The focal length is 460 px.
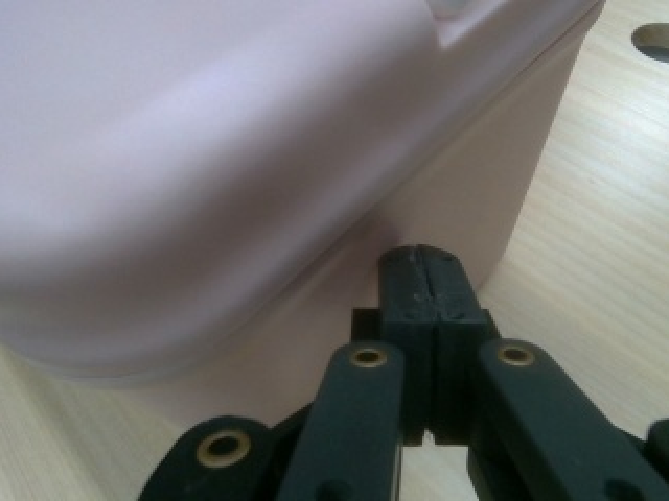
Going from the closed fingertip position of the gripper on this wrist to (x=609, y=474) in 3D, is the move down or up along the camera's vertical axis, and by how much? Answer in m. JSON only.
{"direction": "down", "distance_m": 0.018}

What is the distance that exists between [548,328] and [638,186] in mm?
105

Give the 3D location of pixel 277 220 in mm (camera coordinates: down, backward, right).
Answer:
(-5, -71, -9)

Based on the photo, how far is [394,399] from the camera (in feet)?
0.198

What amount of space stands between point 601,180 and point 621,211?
0.074 ft

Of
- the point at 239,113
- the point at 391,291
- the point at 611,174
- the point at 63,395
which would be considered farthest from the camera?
the point at 611,174

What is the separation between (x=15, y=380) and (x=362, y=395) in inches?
8.26

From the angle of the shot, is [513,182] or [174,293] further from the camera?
[513,182]

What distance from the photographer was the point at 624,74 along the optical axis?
28.1 cm

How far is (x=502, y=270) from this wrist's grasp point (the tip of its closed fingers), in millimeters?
118

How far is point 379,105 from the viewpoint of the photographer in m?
0.074

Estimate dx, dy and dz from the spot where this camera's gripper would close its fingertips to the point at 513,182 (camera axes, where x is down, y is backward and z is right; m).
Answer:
(-0.032, -0.055, 0.049)

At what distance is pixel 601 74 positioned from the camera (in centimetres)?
28.3

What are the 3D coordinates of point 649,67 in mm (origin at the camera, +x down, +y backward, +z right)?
(-121, -282, 208)

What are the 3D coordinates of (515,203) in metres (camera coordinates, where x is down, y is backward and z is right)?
(-0.019, -0.181, 0.074)

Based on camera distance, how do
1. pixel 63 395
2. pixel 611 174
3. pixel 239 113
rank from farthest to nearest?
pixel 611 174 > pixel 63 395 > pixel 239 113

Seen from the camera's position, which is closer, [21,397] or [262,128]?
[262,128]

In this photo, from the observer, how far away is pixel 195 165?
62 millimetres

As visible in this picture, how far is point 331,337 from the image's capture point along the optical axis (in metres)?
0.111

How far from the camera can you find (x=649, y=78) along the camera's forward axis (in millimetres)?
277

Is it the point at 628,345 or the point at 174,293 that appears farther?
the point at 628,345

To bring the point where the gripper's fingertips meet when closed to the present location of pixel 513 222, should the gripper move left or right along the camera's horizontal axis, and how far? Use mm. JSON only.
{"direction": "right", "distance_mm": 61}

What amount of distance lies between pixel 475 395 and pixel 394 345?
15mm

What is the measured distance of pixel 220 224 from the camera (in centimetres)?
6.5

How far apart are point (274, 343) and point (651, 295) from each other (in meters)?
0.189

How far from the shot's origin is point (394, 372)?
6.6cm

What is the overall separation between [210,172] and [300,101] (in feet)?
0.055
